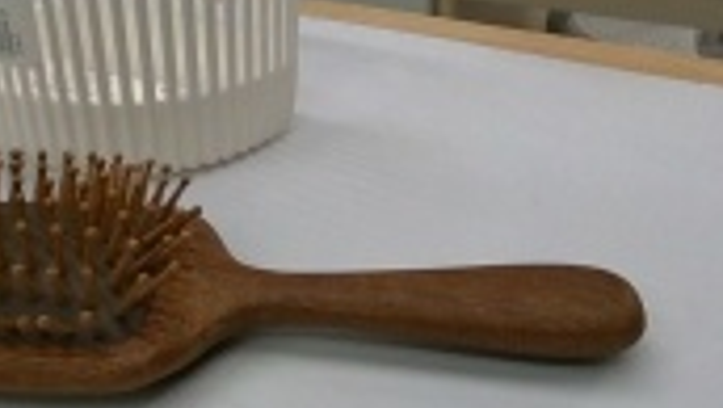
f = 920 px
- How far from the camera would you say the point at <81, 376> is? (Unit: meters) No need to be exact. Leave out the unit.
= 0.22
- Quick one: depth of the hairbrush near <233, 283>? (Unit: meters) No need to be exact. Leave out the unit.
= 0.24
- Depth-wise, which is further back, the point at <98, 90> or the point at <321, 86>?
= point at <321, 86>
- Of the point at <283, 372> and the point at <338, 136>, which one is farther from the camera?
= point at <338, 136>
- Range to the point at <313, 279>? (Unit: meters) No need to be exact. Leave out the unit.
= 0.24
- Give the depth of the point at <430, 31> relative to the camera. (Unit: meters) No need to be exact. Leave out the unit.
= 0.55
